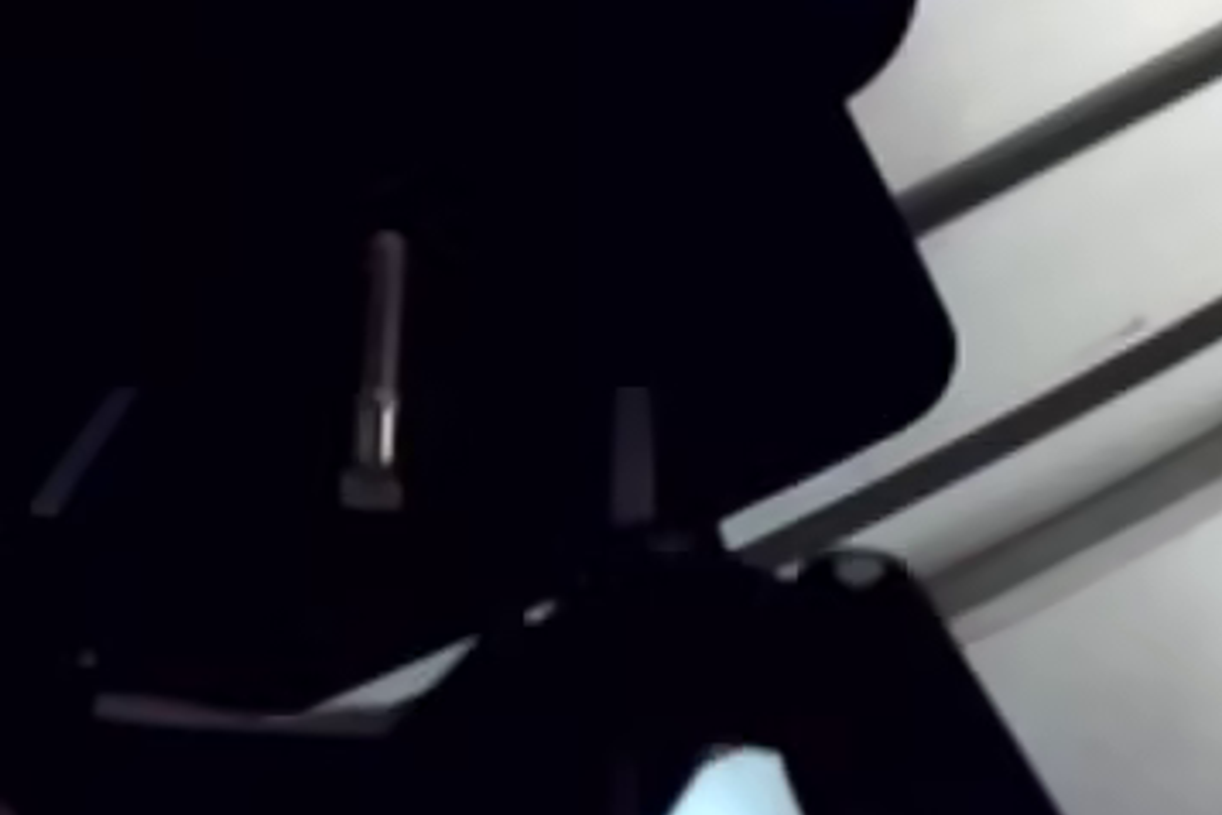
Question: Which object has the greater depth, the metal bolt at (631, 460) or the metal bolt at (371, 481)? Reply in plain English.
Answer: Between the metal bolt at (631, 460) and the metal bolt at (371, 481), the more distant from the lens is the metal bolt at (371, 481).

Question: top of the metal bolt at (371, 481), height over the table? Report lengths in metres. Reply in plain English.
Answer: The top of the metal bolt at (371, 481) is 0.022 m above the table.

